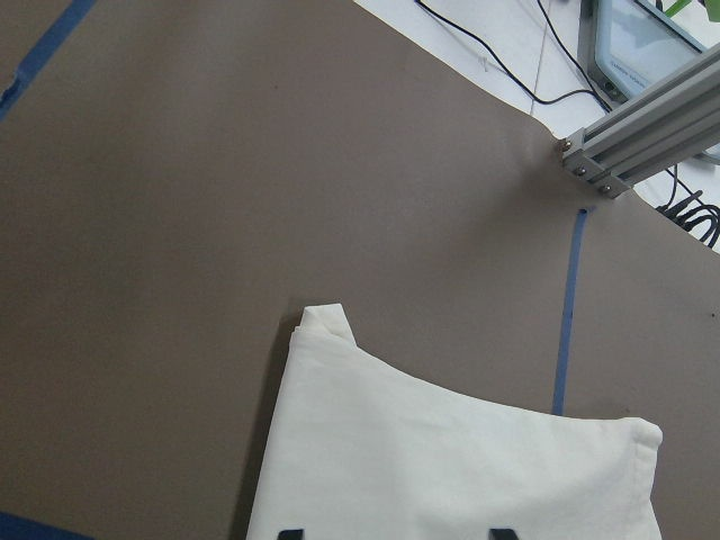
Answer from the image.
How much distance separates the camera from the surface at (x=494, y=288)? Give it in centimetres.
around 39.0 centimetres

How much distance separates the camera from the surface at (x=269, y=348)? Give it in centimetres.
around 29.8 centimetres

How much distance separates the camera from the surface at (x=143, y=415)? Give it in centimetres.
around 25.8 centimetres

How much distance separates the camera from the surface at (x=190, y=410)? Give it in centimetres.
around 26.8 centimetres

How much distance separates the camera from the surface at (x=32, y=471)? Give it in centimetres.
around 23.1 centimetres

How much distance separates the camera from the surface at (x=664, y=278)? Give it in centimetres.
around 49.2 centimetres

